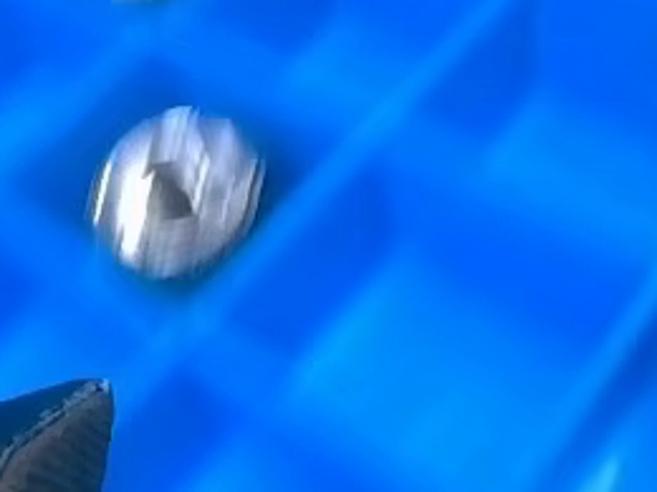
Of the two, the point at <483, 437> and the point at <559, 89>, the one nearest the camera is the point at <483, 437>.
Taking depth into account, the point at <483, 437> and the point at <559, 89> are 3.1 in apart.
The point at <120, 107> lies at a distance from the point at <228, 445> of about 2.8 in.
A straight line from the point at <400, 369> to the point at <344, 420> would be 0.6 in long.
The photo places the point at <228, 445> at a depth of 6.7 in.
The point at <481, 288> lies at roughly 7.2 in from the camera.
